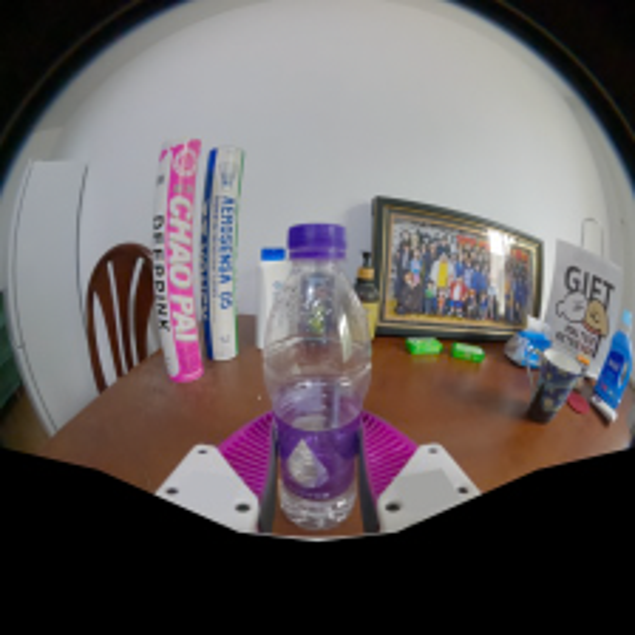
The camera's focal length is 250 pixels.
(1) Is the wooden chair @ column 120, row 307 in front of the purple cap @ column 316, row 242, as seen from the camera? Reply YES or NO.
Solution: NO.
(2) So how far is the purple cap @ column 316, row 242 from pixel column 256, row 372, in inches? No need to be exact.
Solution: They're about 14 in apart.
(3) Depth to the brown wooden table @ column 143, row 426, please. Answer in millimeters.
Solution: Looks like 233 mm.
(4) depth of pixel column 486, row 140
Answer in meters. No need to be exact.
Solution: Roughly 0.51 m.
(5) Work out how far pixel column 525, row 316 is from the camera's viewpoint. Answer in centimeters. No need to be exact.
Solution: Estimated at 58 cm.
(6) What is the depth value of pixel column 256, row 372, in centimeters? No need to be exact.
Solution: Roughly 41 cm.
